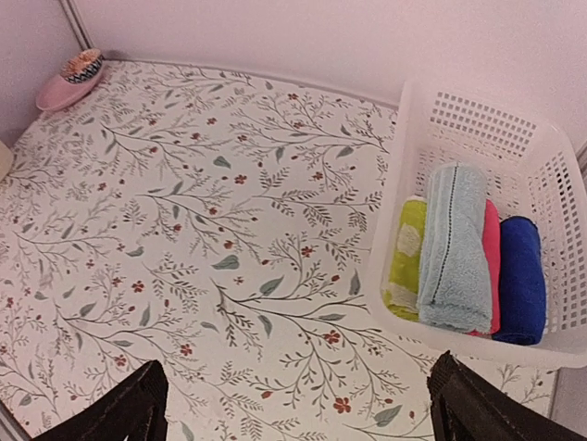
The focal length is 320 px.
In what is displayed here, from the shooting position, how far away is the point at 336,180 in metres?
0.42

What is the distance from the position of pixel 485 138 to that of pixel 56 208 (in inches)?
27.76

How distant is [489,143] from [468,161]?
0.05m

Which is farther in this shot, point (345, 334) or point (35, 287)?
point (35, 287)

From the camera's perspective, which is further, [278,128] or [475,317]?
[278,128]

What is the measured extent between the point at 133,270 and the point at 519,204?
0.55 meters

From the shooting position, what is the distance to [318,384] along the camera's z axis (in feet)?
0.97

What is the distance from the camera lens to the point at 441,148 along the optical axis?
1.465 feet

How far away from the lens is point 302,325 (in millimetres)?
330

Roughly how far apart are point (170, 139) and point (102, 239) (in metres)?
0.20

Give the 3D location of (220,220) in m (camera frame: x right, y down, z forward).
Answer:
(-0.094, 0.001, 0.401)

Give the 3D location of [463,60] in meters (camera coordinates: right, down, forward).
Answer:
(0.253, -0.238, 0.383)

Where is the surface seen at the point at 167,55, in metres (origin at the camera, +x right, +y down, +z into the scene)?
(-0.291, -0.379, 0.618)

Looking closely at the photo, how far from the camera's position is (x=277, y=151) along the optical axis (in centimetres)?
45.7

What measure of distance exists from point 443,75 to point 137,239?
514 mm

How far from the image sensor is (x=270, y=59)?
1.775 ft

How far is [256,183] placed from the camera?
1.405 feet

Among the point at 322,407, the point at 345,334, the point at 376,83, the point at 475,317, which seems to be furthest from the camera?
the point at 376,83

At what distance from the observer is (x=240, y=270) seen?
1.202 feet

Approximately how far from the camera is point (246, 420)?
28.1 centimetres

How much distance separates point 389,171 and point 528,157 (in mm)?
300

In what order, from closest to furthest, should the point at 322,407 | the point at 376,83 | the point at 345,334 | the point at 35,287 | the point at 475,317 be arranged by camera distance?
1. the point at 475,317
2. the point at 322,407
3. the point at 345,334
4. the point at 35,287
5. the point at 376,83

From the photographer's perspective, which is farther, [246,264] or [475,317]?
[246,264]
